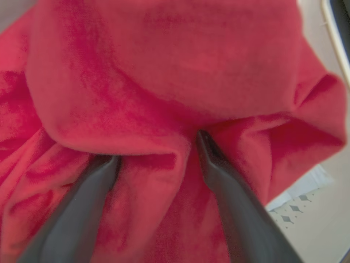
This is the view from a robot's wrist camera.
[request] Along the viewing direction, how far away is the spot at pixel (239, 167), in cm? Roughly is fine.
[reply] About 9 cm.
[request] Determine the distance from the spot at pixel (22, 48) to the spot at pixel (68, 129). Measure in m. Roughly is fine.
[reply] Approximately 0.04 m.
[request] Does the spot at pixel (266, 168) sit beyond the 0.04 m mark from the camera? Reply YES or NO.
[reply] YES
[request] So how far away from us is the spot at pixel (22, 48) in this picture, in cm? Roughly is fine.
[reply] Roughly 7 cm from the viewpoint.
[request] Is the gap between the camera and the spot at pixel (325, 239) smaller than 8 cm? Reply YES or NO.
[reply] NO
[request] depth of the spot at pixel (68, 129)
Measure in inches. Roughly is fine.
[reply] The spot at pixel (68, 129) sits about 3 in away.
